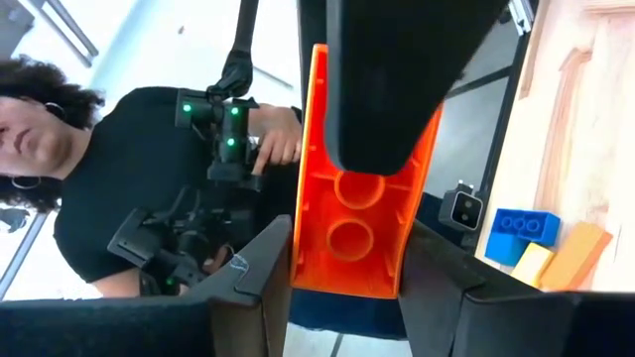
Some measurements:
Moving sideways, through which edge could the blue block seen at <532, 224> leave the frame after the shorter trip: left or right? right
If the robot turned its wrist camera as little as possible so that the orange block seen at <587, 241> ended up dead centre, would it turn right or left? right
